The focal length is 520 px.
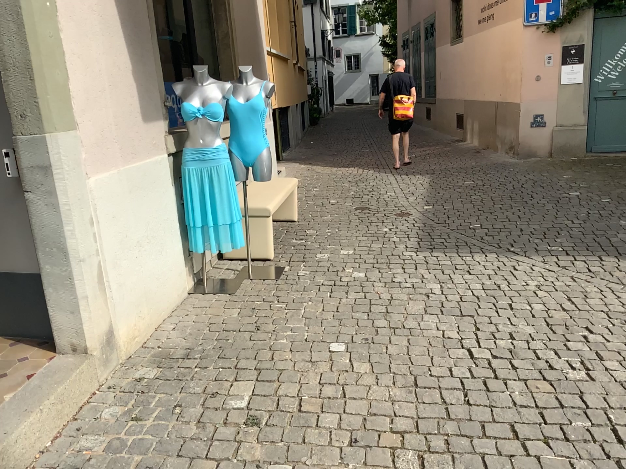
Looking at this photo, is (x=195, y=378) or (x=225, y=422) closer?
(x=225, y=422)

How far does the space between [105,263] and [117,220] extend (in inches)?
10.4

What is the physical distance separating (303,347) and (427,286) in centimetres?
127

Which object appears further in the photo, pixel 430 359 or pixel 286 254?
pixel 286 254

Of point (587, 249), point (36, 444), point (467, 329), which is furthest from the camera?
point (587, 249)

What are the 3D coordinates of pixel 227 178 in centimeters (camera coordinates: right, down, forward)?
(-55, -39, 359)

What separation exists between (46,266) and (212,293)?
135 cm

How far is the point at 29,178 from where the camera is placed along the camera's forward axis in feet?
7.91

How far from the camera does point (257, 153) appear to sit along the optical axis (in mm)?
3824

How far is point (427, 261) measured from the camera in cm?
429

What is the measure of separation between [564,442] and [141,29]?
122 inches

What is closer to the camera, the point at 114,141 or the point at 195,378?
the point at 195,378

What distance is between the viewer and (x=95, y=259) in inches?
103

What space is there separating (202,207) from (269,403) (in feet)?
5.47

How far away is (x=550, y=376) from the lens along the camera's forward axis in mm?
2578

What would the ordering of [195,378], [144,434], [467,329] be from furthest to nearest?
[467,329], [195,378], [144,434]

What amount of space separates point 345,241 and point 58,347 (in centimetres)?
280

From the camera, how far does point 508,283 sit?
3787 millimetres

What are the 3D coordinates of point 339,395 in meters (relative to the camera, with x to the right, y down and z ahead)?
(0.15, 0.76, 2.46)

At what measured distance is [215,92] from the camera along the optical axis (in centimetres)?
356

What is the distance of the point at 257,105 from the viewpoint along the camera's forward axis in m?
3.75

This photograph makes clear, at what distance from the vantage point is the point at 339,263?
4.30 m

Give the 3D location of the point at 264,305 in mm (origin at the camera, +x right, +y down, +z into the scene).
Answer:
(-293, 474, 3498)
